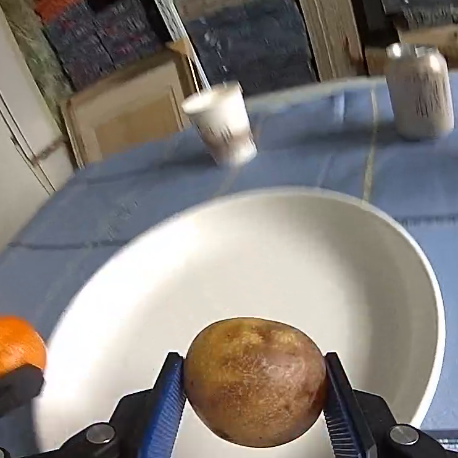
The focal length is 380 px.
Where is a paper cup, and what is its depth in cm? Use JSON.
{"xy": [219, 114], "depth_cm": 39.6}
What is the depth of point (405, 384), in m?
0.158
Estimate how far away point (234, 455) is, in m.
0.181
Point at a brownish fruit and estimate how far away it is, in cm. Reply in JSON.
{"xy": [253, 376], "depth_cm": 9.7}
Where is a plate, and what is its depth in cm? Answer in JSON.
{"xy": [318, 262], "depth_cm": 26.0}
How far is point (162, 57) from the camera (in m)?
1.156
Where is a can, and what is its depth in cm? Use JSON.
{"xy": [418, 81], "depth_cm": 29.9}
